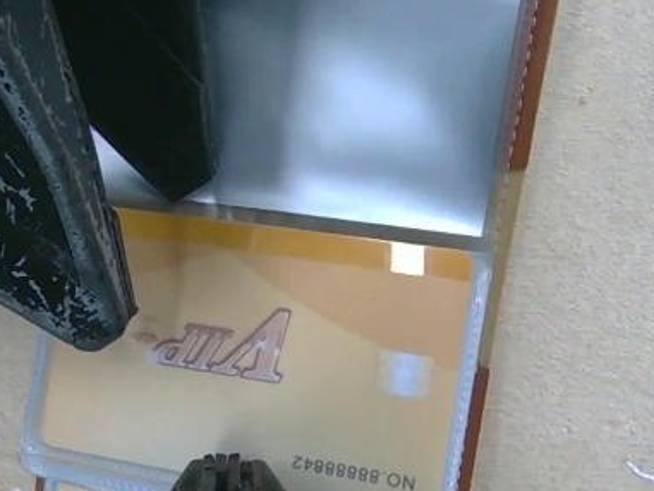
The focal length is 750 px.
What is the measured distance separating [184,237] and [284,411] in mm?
42

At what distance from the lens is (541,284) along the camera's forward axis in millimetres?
168

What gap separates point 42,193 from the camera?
0.102m

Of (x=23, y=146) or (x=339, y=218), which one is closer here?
(x=23, y=146)

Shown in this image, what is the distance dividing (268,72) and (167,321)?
5.6 cm

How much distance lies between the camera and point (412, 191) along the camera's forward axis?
0.511ft

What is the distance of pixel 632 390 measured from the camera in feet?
0.548

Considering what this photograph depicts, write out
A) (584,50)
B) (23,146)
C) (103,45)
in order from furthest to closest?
(584,50) → (103,45) → (23,146)

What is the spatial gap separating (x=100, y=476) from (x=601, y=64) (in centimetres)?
13.8

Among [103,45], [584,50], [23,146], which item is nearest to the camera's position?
[23,146]

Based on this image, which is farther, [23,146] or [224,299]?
[224,299]

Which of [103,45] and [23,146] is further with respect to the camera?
[103,45]

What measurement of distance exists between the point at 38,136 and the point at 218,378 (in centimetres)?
7.3

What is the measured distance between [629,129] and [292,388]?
0.289ft

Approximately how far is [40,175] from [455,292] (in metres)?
0.085

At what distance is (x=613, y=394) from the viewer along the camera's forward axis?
16.7 centimetres

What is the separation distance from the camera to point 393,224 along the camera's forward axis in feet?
0.513

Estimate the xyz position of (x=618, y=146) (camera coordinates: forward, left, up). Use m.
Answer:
(0.165, -0.060, 0.020)

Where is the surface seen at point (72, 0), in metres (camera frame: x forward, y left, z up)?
(0.137, 0.047, 0.045)

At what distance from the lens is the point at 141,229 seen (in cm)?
15.8

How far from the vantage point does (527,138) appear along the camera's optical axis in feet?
0.546

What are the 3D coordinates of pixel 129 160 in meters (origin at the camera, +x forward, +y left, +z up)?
(0.155, 0.042, 0.018)

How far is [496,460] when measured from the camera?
0.558 ft
